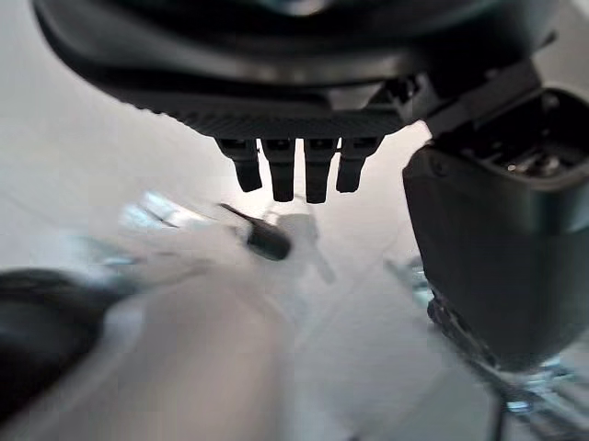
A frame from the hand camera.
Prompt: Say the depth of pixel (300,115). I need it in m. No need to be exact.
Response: approx. 0.06 m

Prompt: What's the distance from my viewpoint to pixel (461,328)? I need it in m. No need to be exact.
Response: approx. 0.07 m

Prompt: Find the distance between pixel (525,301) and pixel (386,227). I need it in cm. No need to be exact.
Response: approx. 57 cm

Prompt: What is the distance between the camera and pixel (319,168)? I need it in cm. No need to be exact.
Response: approx. 15 cm

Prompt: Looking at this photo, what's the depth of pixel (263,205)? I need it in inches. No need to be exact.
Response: approx. 23 in

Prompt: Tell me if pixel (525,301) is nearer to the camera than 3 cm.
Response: no

